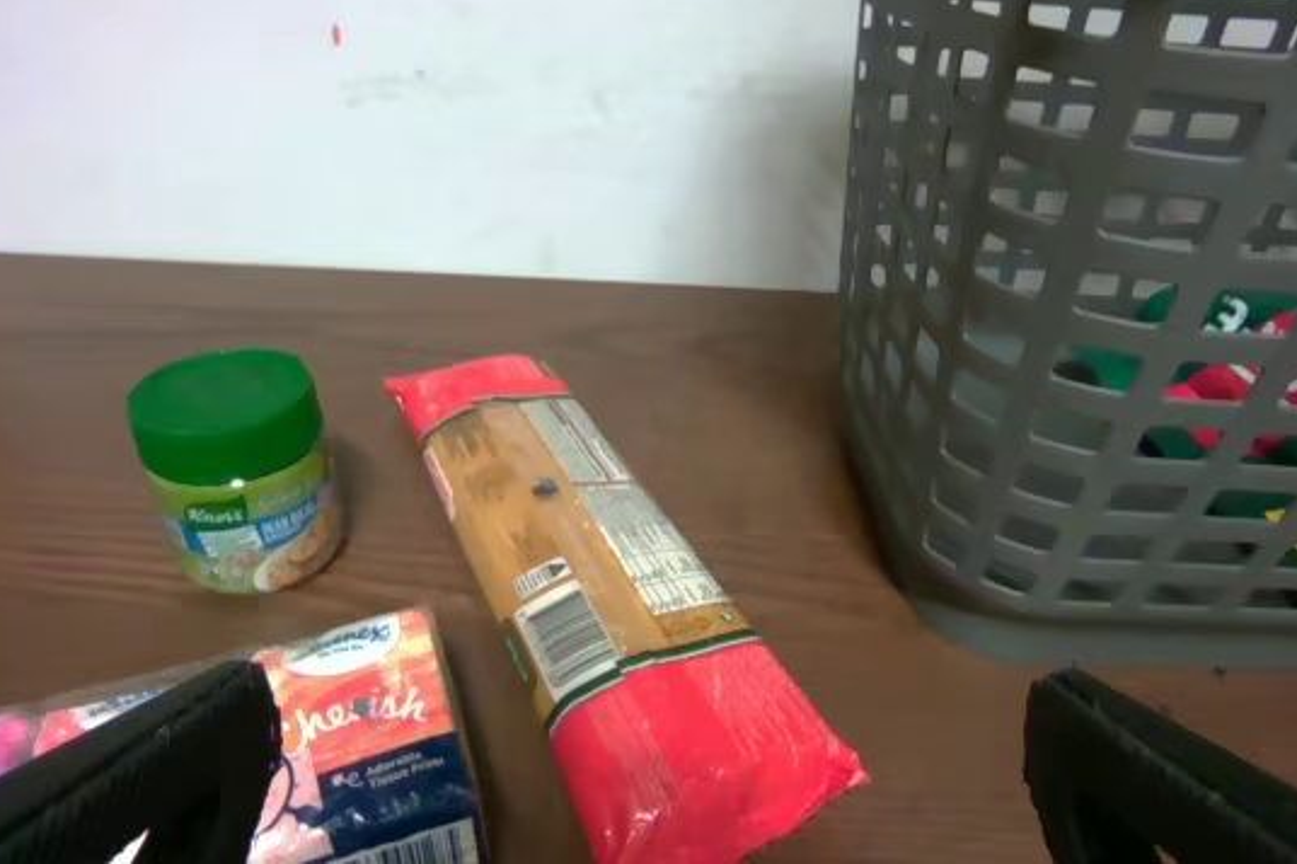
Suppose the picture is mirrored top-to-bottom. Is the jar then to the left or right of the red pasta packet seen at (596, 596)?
left
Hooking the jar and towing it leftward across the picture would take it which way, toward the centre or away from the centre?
away from the centre
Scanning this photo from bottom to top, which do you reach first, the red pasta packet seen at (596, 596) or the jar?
the red pasta packet
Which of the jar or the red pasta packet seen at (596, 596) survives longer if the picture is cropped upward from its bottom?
the jar
